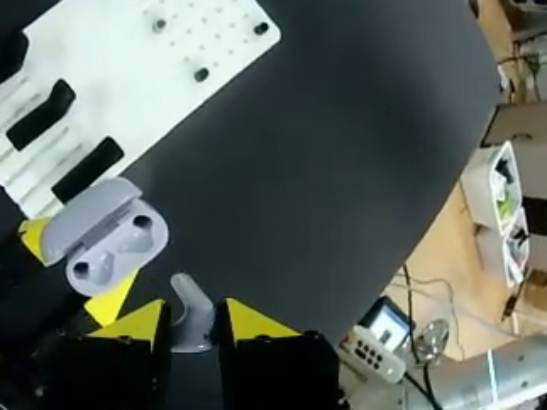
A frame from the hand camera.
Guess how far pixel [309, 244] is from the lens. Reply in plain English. 38.6 centimeters or so.
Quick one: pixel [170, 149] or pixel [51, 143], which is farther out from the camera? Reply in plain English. Looks like pixel [170, 149].
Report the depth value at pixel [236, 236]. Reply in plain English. 34.6 centimeters or so.
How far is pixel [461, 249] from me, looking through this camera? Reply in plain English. About 161.8 centimeters from the camera.
